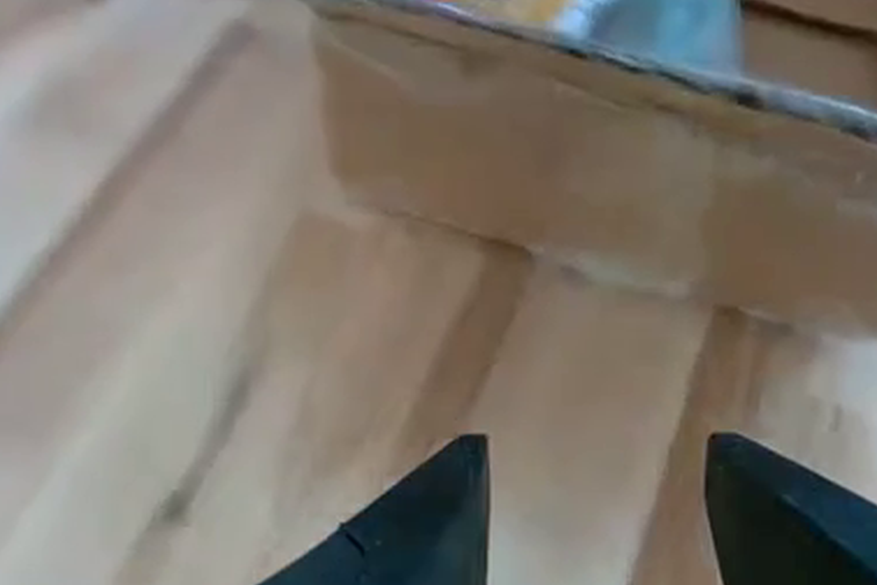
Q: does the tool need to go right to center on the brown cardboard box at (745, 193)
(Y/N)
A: Y.
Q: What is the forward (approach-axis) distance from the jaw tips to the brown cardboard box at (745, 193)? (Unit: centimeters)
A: 12.3 cm.
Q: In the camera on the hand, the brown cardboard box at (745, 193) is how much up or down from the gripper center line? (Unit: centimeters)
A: 2.2 cm up.
